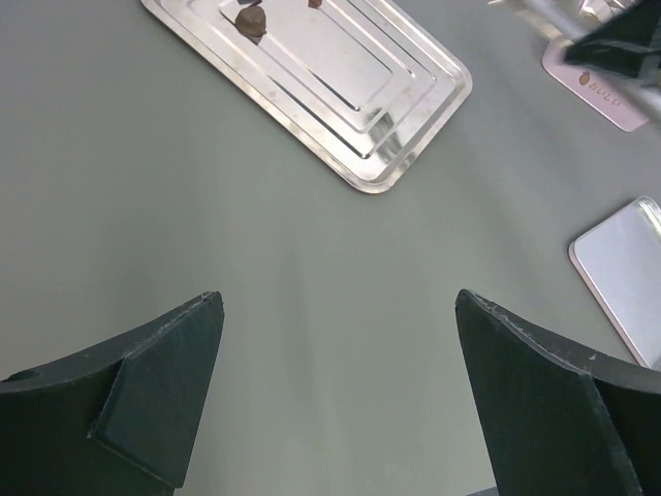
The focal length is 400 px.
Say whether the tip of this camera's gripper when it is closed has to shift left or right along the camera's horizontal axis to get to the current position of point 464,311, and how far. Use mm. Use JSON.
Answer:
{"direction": "right", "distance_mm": 43}

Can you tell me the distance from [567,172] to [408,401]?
0.384 metres

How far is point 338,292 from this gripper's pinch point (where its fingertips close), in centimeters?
24.0

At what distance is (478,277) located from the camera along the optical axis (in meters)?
0.444

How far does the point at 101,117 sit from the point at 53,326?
0.192 metres

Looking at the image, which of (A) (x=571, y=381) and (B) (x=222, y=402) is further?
(B) (x=222, y=402)

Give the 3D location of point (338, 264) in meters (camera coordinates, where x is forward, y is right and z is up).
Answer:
(0.398, 0.002, -0.015)

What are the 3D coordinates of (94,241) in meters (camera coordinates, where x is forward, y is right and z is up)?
(0.337, -0.203, 0.006)

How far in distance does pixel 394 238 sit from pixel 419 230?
34 mm

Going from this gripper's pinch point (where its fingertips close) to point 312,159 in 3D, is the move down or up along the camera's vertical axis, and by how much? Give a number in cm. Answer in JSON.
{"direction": "up", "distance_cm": 11.3}

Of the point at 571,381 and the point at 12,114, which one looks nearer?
the point at 571,381

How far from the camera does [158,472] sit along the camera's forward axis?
0.327 feet

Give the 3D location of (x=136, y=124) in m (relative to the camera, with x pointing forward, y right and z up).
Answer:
(0.380, -0.189, 0.118)

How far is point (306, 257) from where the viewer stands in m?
0.389

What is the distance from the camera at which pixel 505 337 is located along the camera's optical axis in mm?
102

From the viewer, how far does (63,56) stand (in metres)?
0.378

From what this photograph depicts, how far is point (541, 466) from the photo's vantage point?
0.277 ft

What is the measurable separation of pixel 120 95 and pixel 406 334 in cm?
36.0

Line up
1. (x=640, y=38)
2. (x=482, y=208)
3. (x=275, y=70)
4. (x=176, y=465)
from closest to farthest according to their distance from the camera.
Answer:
(x=176, y=465), (x=640, y=38), (x=275, y=70), (x=482, y=208)

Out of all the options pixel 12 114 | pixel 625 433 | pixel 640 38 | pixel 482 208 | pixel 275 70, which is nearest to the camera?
pixel 625 433

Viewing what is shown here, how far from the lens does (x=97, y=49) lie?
0.391m

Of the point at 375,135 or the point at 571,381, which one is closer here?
the point at 571,381

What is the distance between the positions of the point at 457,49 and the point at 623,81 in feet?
0.899

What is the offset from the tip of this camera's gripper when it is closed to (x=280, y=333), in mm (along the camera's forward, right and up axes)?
(211, -50, -56)

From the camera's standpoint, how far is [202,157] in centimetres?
38.9

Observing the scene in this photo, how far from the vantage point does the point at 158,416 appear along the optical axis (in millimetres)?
100

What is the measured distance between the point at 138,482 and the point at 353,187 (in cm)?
36.5
